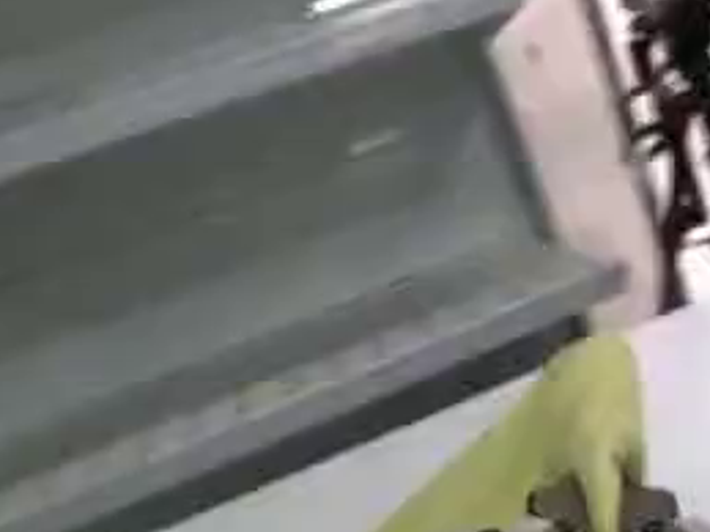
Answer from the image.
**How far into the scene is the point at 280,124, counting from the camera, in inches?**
53.8 inches.

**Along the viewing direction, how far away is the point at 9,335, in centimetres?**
135.8 centimetres.

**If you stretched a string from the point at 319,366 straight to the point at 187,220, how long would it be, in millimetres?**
357 millimetres.

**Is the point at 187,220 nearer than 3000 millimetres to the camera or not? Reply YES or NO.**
YES.

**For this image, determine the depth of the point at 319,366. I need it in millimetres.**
1129 millimetres.

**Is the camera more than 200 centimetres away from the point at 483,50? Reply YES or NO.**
NO.

